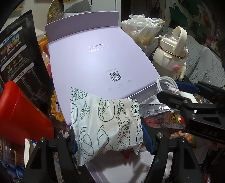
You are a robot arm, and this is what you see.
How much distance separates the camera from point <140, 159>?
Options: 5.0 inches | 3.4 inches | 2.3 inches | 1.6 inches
5.0 inches
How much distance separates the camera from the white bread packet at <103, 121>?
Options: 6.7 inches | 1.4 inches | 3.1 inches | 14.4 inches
3.1 inches
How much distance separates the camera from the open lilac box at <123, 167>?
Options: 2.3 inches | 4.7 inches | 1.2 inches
4.7 inches
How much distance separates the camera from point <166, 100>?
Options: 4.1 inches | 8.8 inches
4.1 inches
